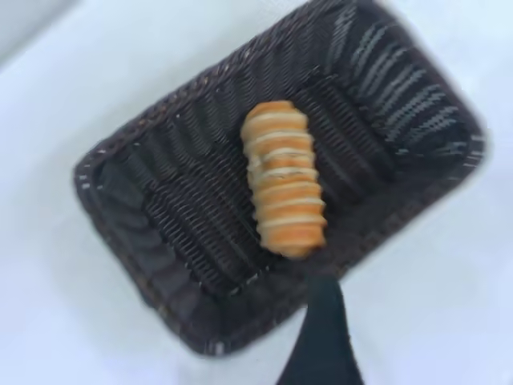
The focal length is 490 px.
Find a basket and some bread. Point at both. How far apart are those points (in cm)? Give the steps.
Basket: pixel (161, 216), depth ≈ 50.3 cm
Bread: pixel (284, 189), depth ≈ 46.0 cm
Offset in the image plane ≈ 12.7 cm
Depth offset = 50.3 − 46.0 = 4.3 cm
Straight-line distance = √(offset in the image plane² + depth offset²) = √(12.7² + 4.3²) = 13.4 cm
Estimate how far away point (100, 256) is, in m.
0.475
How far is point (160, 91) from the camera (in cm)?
52.8
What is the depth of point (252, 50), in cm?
42.8
